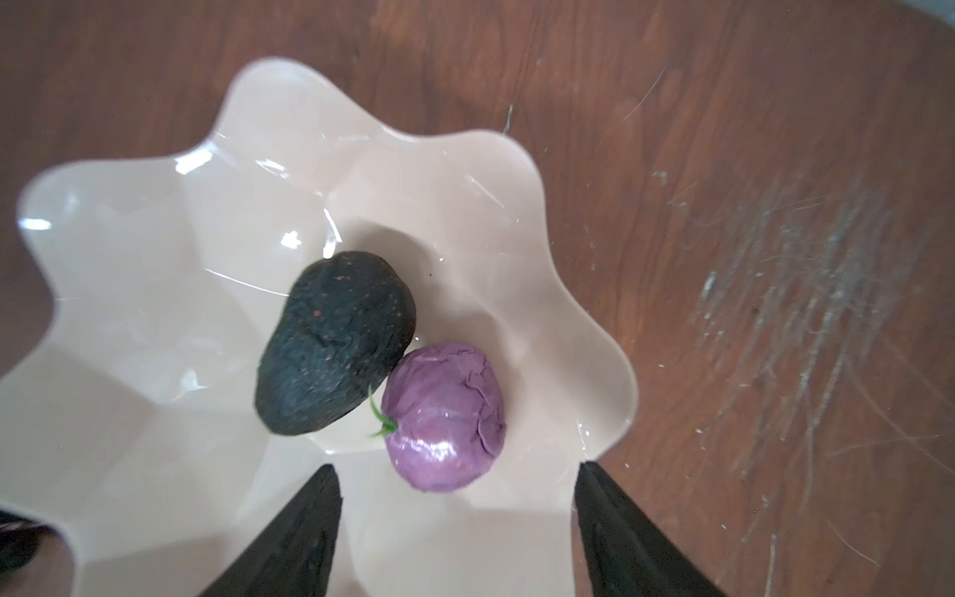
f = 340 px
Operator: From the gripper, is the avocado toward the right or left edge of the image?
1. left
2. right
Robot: 1
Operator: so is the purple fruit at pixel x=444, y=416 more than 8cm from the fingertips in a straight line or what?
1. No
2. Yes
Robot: 1
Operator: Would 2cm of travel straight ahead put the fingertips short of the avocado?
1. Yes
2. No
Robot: 1
